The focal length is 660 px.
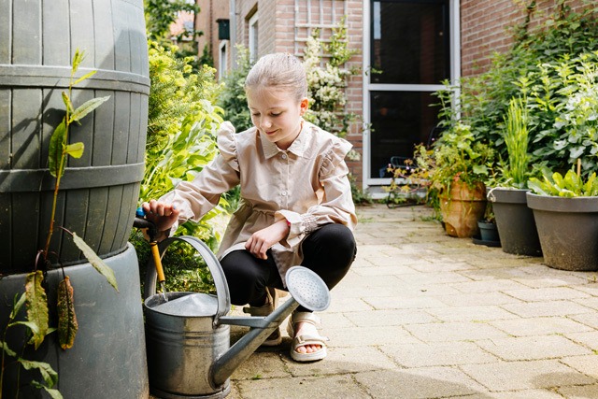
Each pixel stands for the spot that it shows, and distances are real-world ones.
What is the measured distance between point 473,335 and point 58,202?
1634 mm

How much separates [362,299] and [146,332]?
144 cm

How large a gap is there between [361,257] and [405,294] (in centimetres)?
100

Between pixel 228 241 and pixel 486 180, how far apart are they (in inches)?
108

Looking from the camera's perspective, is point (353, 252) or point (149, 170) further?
point (149, 170)

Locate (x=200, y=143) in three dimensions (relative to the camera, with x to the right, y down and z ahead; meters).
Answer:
(-0.46, -0.26, 3.08)

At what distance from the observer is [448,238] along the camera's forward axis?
4.78 metres

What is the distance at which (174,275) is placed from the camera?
2791 mm

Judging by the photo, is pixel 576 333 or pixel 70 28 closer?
pixel 70 28

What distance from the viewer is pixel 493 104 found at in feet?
16.4

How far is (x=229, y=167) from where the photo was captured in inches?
87.1

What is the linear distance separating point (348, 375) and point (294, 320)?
1.08 feet

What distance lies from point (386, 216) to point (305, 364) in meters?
3.93

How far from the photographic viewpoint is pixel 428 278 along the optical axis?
3.50 metres

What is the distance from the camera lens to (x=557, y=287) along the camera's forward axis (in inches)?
128

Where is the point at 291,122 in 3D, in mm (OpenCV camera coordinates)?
(-25, -241, 2076)

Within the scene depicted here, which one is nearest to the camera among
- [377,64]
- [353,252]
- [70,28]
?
[70,28]

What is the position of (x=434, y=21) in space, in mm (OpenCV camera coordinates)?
(1487, -1942, 7207)

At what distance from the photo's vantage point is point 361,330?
101 inches

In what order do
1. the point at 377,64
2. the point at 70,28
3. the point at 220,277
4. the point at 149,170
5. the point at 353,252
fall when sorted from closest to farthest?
the point at 70,28
the point at 220,277
the point at 353,252
the point at 149,170
the point at 377,64

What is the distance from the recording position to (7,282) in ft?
4.73

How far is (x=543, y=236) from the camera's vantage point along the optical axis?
146 inches

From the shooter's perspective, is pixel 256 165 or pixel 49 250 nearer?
pixel 49 250
